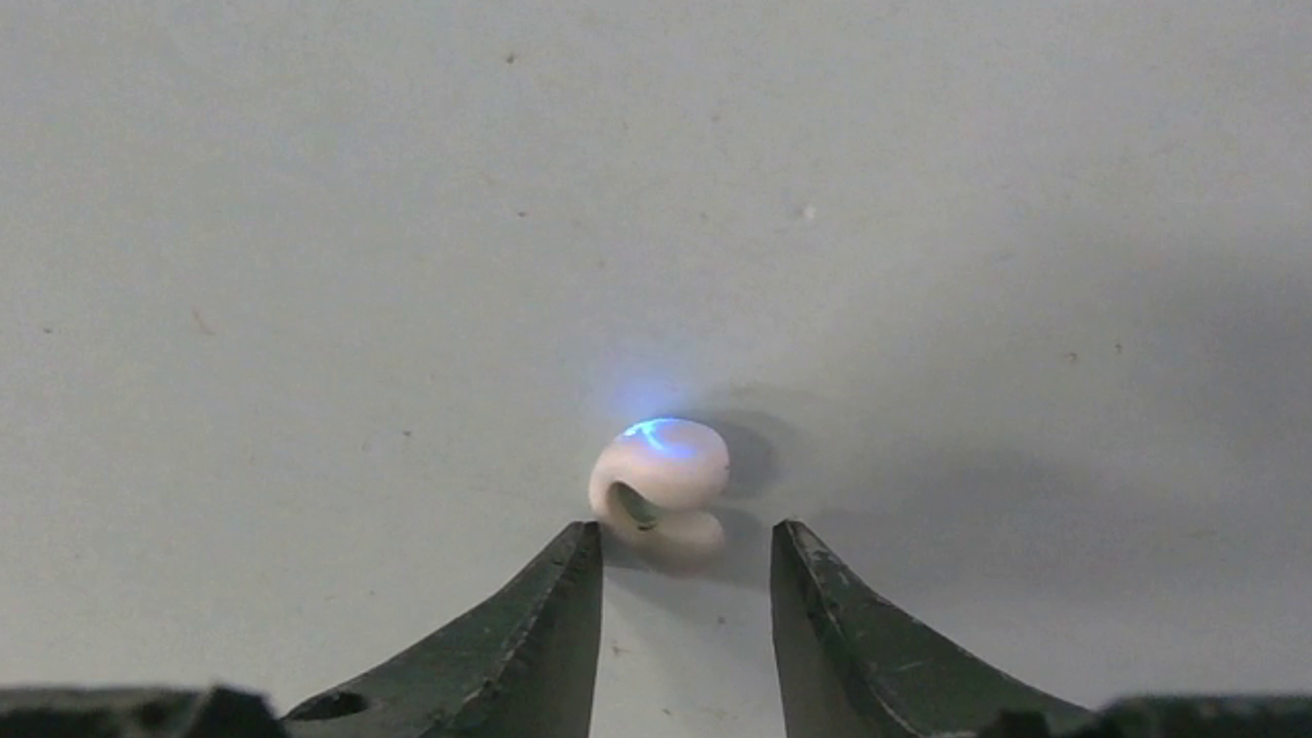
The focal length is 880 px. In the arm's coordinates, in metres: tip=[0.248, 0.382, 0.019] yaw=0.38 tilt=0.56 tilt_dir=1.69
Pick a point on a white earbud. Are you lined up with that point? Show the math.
White earbud: at (659, 475)
Where the gripper would land: (684, 537)
Offset right in the image ≈ -0.004 m
Offset up in the image ≈ 0.014 m
Image right, in the arm's axes = (cos(yaw), sin(yaw)) = (cos(0.38), sin(0.38)) = (0.929, 0.371)
Image up, in the arm's axes = (-sin(yaw), cos(yaw)) = (-0.371, 0.929)
Move = offset right · image right + offset up · image up = -0.004 · (0.929, 0.371) + 0.014 · (-0.371, 0.929) = (-0.009, 0.012) m
Target = tip + move = (0.248, 0.382) + (-0.009, 0.012) = (0.239, 0.394) m
Length of the move = √((-0.009)² + 0.012²) = 0.015 m
Lined up (within 0.02 m)? 0.015 < 0.02, so yes
